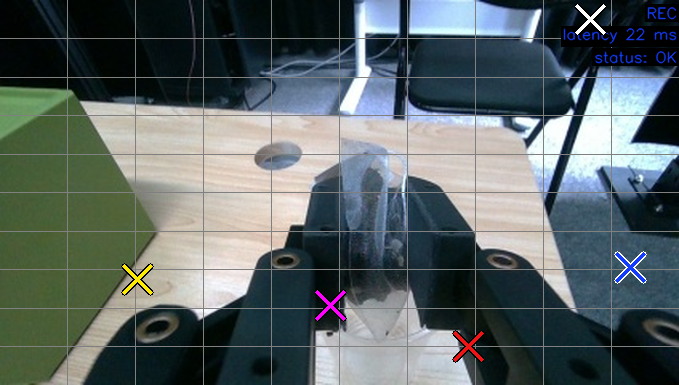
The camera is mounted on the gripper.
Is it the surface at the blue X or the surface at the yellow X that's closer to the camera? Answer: the surface at the yellow X
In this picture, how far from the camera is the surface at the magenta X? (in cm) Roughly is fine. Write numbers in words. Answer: eight centimetres
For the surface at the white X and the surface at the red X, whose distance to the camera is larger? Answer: the surface at the white X
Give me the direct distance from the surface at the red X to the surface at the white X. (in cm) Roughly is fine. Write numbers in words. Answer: two hundred twelve centimetres
